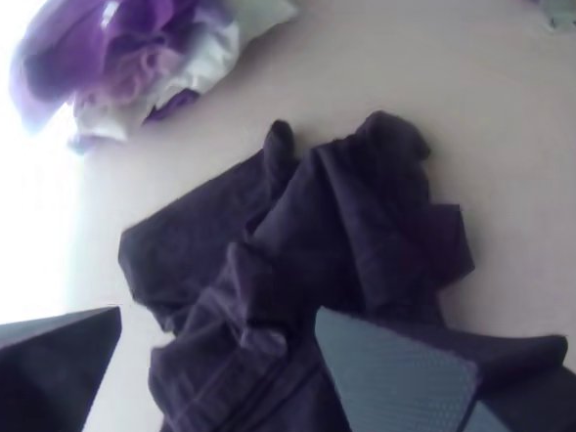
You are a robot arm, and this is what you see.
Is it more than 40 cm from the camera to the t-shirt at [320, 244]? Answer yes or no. no
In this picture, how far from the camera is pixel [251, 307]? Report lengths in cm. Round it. 18
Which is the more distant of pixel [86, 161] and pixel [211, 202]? pixel [86, 161]
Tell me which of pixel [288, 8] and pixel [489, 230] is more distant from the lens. pixel [288, 8]
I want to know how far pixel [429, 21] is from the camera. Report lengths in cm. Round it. 28
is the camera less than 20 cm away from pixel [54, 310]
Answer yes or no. no
